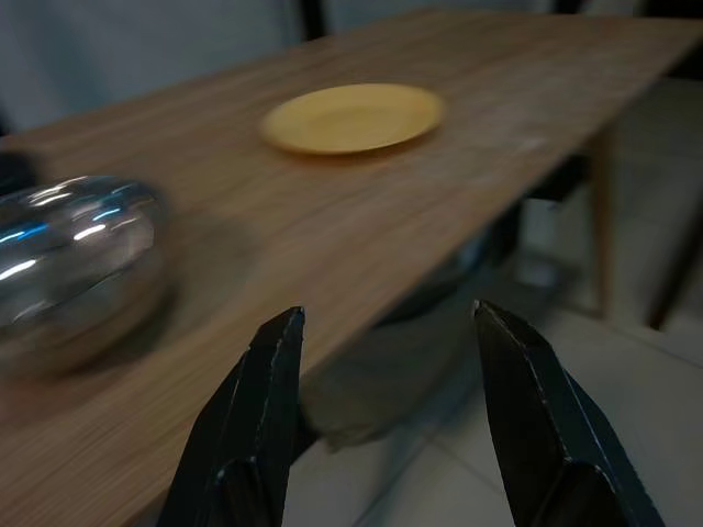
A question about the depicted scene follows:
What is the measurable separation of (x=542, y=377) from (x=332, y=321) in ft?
0.675

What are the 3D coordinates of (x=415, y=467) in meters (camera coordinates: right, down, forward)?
(0.117, 0.388, 0.842)

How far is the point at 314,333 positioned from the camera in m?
0.269

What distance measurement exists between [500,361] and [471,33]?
910 millimetres

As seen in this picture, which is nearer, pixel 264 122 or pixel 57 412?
pixel 57 412

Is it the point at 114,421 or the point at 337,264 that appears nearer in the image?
the point at 114,421

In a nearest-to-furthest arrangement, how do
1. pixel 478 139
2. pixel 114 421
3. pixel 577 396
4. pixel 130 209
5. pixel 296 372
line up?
1. pixel 577 396
2. pixel 296 372
3. pixel 114 421
4. pixel 130 209
5. pixel 478 139

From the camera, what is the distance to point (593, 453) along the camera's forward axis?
65 millimetres

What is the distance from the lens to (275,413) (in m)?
0.078

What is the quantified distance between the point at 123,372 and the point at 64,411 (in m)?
0.033

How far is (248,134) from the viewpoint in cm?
52.8

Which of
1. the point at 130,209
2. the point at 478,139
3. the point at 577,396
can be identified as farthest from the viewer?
the point at 478,139

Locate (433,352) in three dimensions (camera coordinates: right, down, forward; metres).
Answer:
(0.154, 0.177, 0.867)

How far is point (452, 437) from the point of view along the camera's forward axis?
87.9 centimetres

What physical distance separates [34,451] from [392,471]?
72.1cm

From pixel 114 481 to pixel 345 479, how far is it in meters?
0.703

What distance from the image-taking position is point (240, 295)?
0.998 feet

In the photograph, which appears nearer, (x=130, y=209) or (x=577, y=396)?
(x=577, y=396)

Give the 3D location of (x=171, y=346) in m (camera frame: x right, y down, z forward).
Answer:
(-0.110, 0.051, 0.270)

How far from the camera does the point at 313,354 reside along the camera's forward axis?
25.5cm

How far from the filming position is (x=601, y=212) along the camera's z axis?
93.3cm

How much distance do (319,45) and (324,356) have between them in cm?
77.4

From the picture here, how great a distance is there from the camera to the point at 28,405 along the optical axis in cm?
24.4
